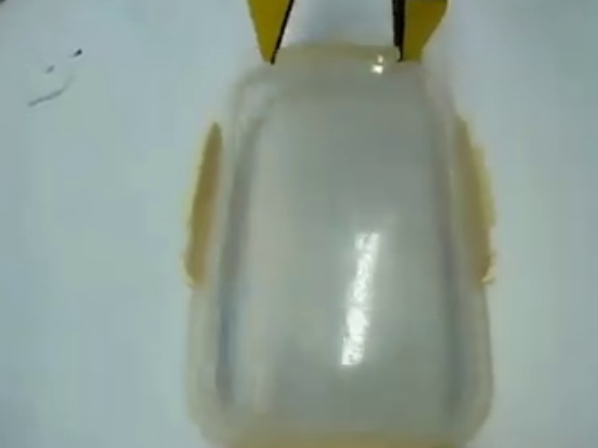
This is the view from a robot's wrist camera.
Operator: Find the depth of the round white table near (25,297). I need it in inches.
Robot: around 7.6 inches
Operator: How far does the camera sit from the spot at pixel (113,306)? I need it in inches.
Robot: around 7.0 inches
Operator: Guess how far the spot at pixel (383,269) is from the lens. I need it in inches.
Robot: around 6.2 inches
